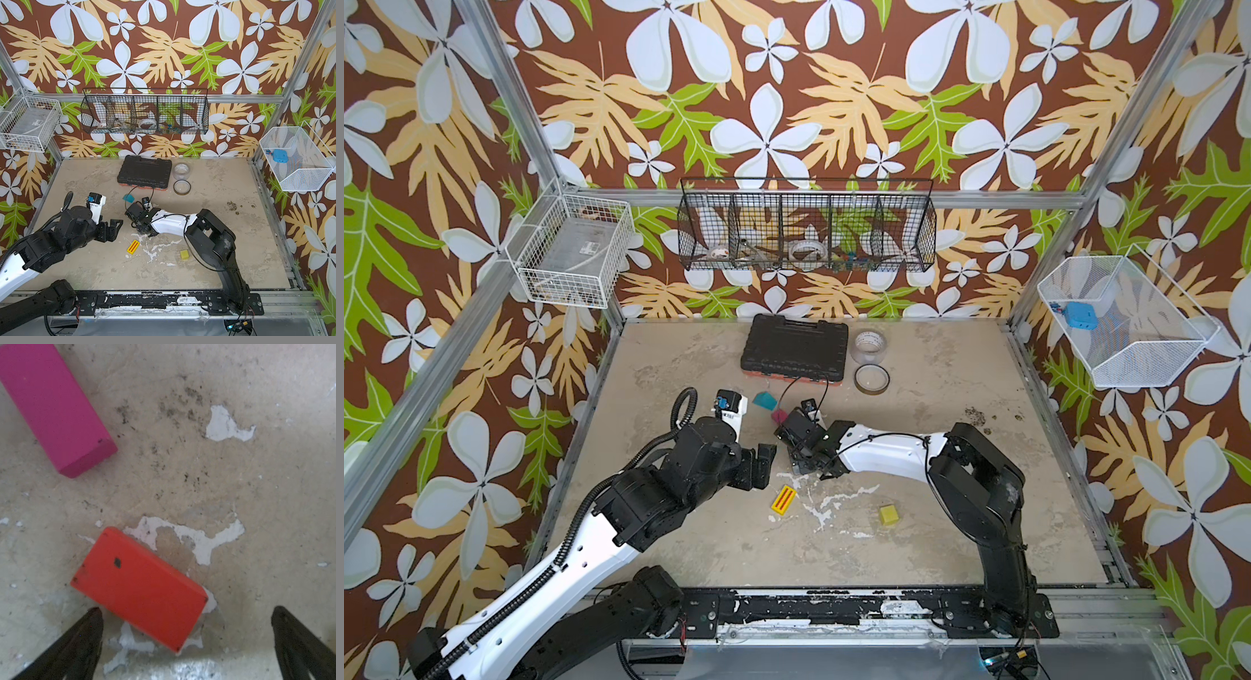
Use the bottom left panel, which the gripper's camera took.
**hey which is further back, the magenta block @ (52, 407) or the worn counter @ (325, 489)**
worn counter

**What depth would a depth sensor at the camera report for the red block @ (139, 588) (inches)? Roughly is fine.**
3

